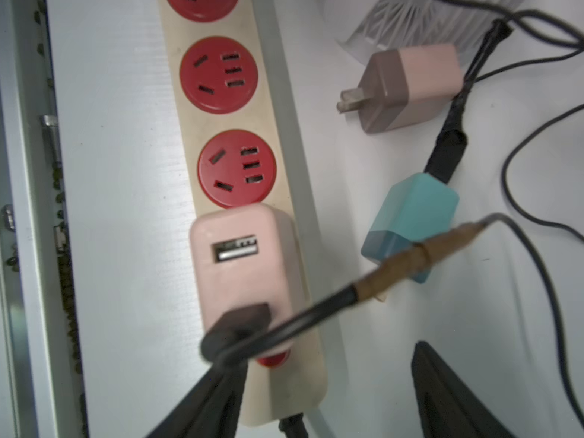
Query: Within the frame, could more equal-width items be lined up side by side to the left of the teal adapter at column 409, row 219 than to its right?
Result: yes
Query: Scanning the picture left to right like English text, which would you reach first, the pink-brown adapter at column 407, row 88 or the pink adapter at column 244, row 262?
Result: the pink adapter
Query: Facing the camera, which way do I nudge the pink-brown adapter at column 407, row 88 so it gets nearer the pink adapter at column 244, row 262, my right or left?
Result: right
